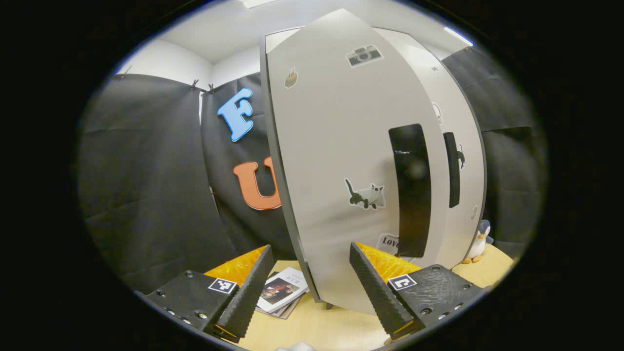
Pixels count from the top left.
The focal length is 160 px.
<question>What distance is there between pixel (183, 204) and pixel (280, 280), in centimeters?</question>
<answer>Around 60.9 cm.</answer>
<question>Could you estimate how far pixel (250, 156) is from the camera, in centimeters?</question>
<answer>Pixel (250, 156) sits about 81.3 cm away.</answer>
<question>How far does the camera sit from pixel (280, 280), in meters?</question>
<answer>Around 0.497 m.</answer>
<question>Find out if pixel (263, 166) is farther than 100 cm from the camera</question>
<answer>No</answer>
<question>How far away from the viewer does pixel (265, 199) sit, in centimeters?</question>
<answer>83.2 cm from the camera.</answer>
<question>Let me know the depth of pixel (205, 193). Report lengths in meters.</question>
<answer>Depth: 0.719 m.</answer>
